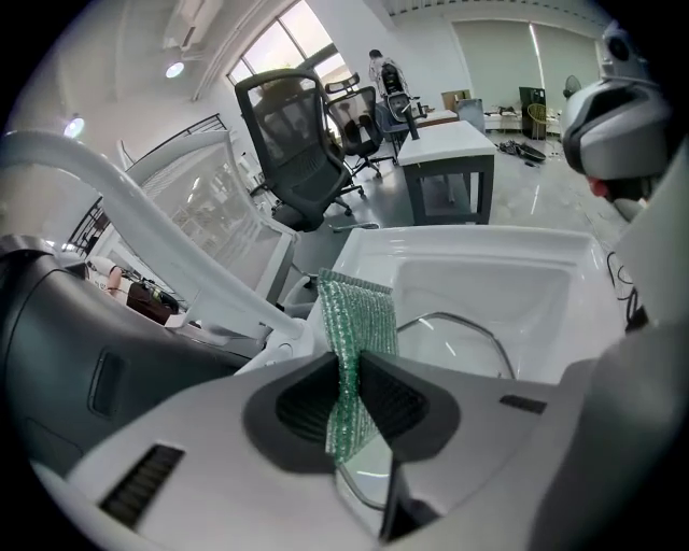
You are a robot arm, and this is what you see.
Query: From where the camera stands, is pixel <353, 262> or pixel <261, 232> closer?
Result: pixel <353, 262>
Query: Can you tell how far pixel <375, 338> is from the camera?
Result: Roughly 4.8 inches from the viewpoint.
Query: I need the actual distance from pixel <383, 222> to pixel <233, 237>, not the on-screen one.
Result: It's about 40.8 inches.
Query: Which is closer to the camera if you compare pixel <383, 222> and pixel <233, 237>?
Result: It looks like pixel <233, 237> is nearer.
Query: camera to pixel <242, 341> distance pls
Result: Looks like 20.8 inches.
